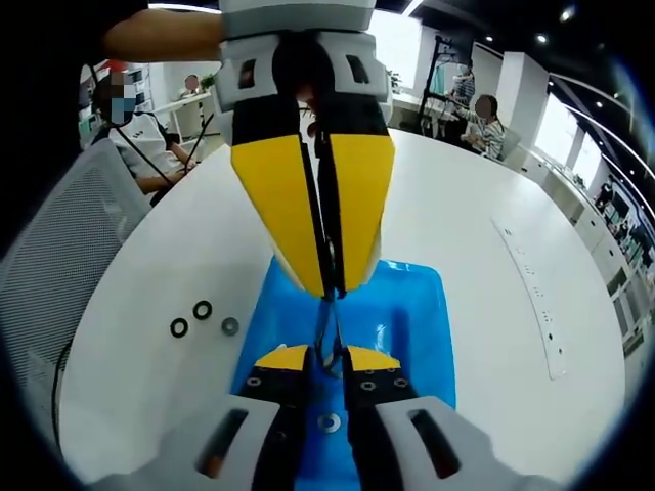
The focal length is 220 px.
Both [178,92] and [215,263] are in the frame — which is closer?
[215,263]

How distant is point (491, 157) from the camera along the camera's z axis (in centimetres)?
135.5

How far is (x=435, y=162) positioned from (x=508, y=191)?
23.5 cm

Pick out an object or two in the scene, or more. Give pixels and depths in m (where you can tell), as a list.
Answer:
- office chair [61, 297]
- thin metal tweezers [330, 325]
- container [409, 318]: 0.166 m

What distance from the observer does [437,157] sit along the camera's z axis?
0.48 m

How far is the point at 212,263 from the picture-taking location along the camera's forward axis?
7.88 inches

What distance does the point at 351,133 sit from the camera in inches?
2.37

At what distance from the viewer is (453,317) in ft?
0.58

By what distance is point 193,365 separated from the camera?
0.13 meters

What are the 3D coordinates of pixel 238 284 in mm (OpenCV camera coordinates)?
(-83, 32, 187)

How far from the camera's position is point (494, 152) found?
131.7 cm

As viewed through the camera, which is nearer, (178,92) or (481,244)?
(481,244)

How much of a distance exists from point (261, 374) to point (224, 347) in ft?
0.31

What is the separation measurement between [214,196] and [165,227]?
87 mm

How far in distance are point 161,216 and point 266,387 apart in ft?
1.00

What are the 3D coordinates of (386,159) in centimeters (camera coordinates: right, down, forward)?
(1.8, -2.8, 6.1)

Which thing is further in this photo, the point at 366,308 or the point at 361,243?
the point at 366,308

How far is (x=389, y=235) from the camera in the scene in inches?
9.79
